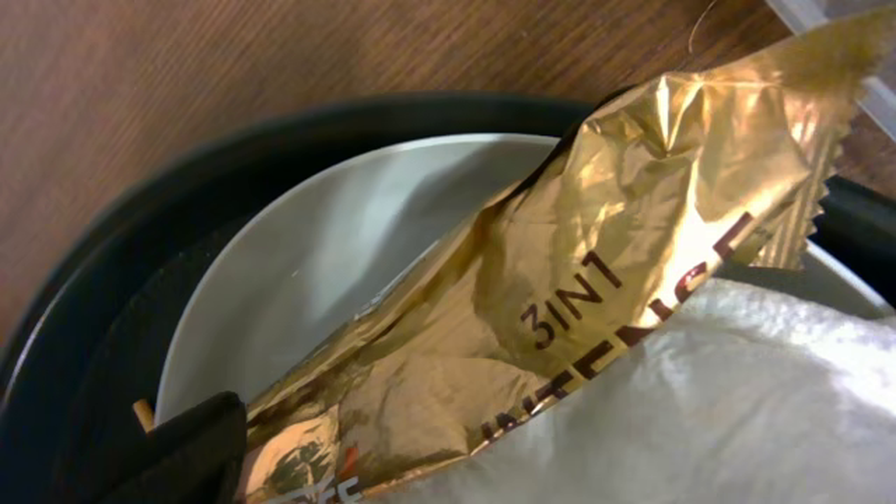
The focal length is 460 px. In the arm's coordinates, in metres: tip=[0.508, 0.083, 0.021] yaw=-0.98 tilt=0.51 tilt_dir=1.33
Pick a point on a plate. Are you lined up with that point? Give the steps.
Plate: pixel (338, 237)
Where the gripper would land: (443, 417)
Error right in the picture ≈ -0.033 m
Error up in the picture ≈ 0.037 m
Picture right, in the arm's axes = (cos(yaw), sin(yaw)) = (cos(-0.98), sin(-0.98)) = (0.557, -0.830)
Picture up, in the arm's axes = (-sin(yaw), cos(yaw)) = (0.830, 0.557)
Move = error right × picture right + error up × picture up = -0.033 × (0.557, -0.830) + 0.037 × (0.830, 0.557) = (0.012, 0.048) m
Goal = tip + move = (0.508, 0.083) + (0.012, 0.048) = (0.520, 0.131) m
Length of the move = √(0.012² + 0.048²) = 0.049 m
Lined up (within 0.02 m)? 0.049 ≥ 0.02, so no
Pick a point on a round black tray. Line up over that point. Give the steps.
Round black tray: pixel (88, 342)
Where the gripper would land: (443, 417)
Error right in the picture ≈ -0.146 m
Error up in the picture ≈ -0.004 m
Picture right, in the arm's axes = (cos(yaw), sin(yaw)) = (cos(-0.98), sin(-0.98)) = (0.557, -0.830)
Picture up, in the arm's axes = (-sin(yaw), cos(yaw)) = (0.830, 0.557)
Move = error right × picture right + error up × picture up = -0.146 × (0.557, -0.830) + (-0.004) × (0.830, 0.557) = (-0.085, 0.119) m
Goal = tip + move = (0.508, 0.083) + (-0.085, 0.119) = (0.423, 0.202) m
Length of the move = √((-0.085)² + 0.119²) = 0.146 m
Lined up before the move (within 0.02 m)? 0.146 ≥ 0.02, so no
